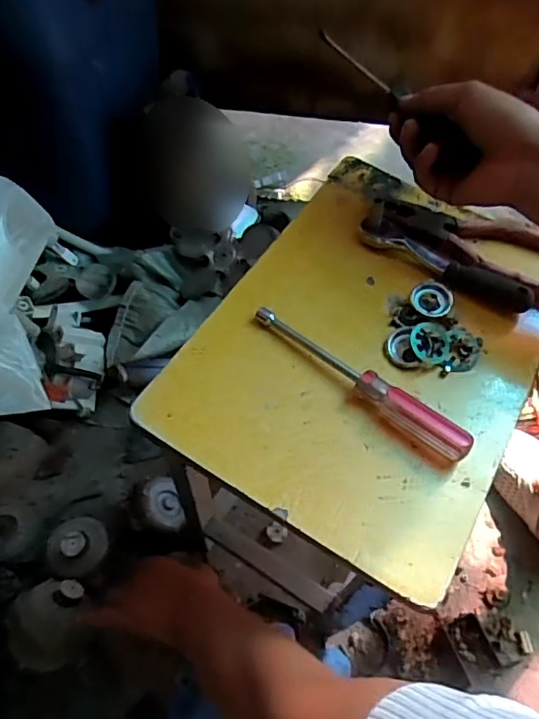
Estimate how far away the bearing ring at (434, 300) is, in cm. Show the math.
Opposite edges: (408, 299), (454, 299)
Physical span ~ 3.6 cm
Span in the image = 454 - 408 = 46 px
Focal length ~ 540 px
Depth = focal length * physical span / span in the image = 540 * 3.6 / 46 = 42.3 cm
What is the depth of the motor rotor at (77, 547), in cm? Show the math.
Opposite edges: (45, 547), (108, 547)
Physical span ~ 8.2 cm
Span in the image = 108 - 45 = 63 px
Depth = focal length * physical span / span in the image = 540 * 8.2 / 63 = 70.3 cm
